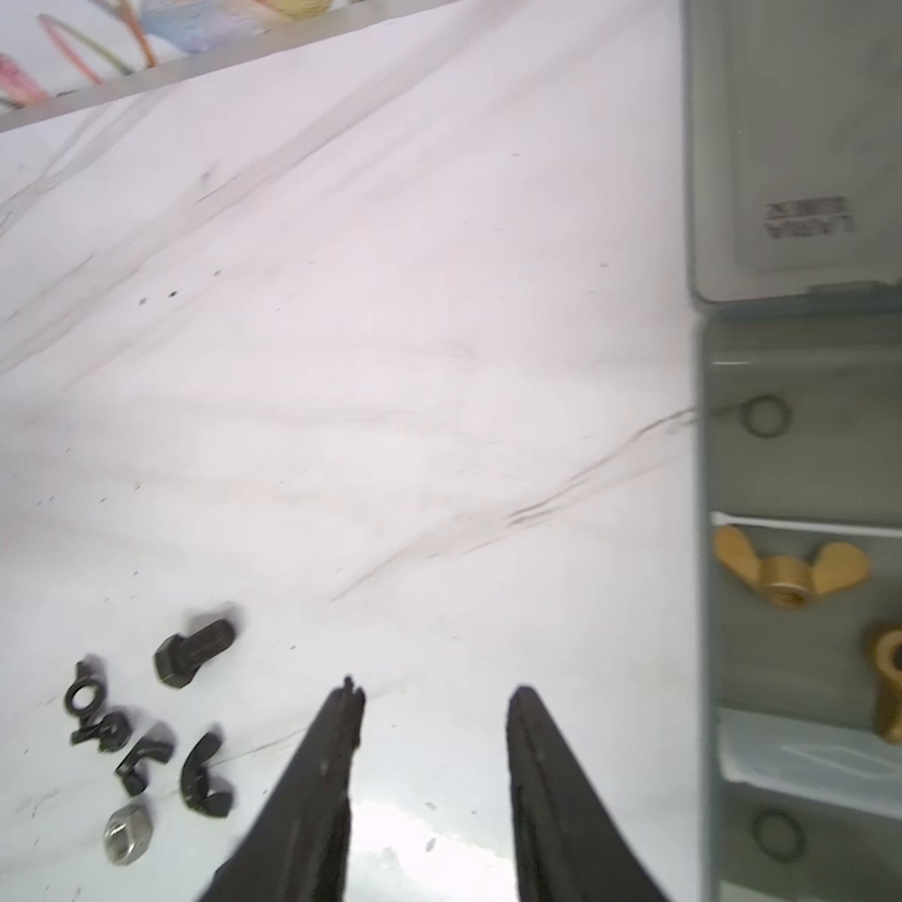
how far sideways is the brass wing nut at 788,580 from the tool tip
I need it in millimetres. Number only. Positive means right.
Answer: +123
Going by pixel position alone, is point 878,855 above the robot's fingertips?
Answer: no
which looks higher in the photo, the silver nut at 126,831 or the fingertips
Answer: the fingertips
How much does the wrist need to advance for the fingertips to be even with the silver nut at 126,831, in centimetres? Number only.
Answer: 9.7
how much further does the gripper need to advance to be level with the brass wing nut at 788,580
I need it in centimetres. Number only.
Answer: 6.6
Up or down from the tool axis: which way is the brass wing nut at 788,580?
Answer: down
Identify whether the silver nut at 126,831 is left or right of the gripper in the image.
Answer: left
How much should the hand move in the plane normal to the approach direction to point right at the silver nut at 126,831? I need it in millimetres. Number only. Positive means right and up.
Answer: [-166, -229]
